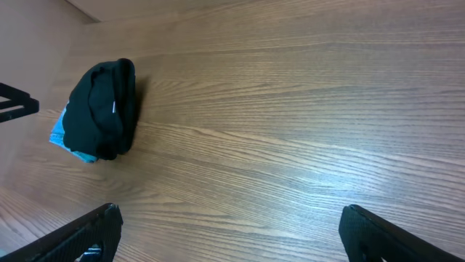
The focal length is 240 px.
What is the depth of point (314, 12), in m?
0.536
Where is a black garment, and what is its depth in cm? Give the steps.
Pixel: (99, 117)
Endpoints: (98, 64), (99, 157)
Size in the image = √((99 − 98)² + (157 − 64)²) = 93 px
Actual size ≈ 23.3 cm
Depth = focal length × actual size ÷ size in the image = 240 × 23.3 ÷ 93 = 60.1 cm
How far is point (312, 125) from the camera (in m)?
0.446
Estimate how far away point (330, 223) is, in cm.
37.8
